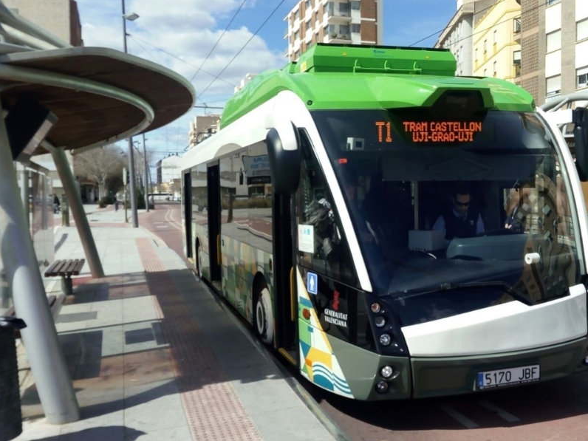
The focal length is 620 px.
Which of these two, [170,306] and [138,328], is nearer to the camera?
[138,328]

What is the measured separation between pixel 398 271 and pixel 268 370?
94.3 inches

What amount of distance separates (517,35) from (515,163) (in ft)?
163

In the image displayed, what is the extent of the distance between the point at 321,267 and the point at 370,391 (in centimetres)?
110

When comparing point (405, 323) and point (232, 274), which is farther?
point (232, 274)

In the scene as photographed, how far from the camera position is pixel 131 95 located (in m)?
7.22

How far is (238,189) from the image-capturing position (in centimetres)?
802

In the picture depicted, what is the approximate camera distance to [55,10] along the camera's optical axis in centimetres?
5147

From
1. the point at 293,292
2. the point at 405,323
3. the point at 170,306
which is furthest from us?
the point at 170,306

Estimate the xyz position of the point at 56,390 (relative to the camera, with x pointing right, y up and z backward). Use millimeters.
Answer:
(-2007, -1436, -5280)

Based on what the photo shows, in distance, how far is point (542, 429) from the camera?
5089mm

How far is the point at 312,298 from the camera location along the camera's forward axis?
544cm

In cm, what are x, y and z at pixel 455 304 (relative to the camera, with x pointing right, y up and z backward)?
(125, -65, -483)

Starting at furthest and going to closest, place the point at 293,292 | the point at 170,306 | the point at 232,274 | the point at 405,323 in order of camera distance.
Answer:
the point at 170,306, the point at 232,274, the point at 293,292, the point at 405,323

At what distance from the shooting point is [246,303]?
805cm

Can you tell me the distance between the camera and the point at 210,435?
4926 millimetres

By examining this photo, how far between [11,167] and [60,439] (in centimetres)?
235

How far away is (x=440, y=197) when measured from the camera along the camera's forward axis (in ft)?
17.2

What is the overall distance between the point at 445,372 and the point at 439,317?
43 centimetres

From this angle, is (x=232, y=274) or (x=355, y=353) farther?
(x=232, y=274)

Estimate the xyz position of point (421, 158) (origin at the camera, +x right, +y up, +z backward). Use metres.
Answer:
(1.08, 0.53, -5.30)

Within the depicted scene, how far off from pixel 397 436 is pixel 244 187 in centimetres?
369

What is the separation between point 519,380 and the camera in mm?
4979
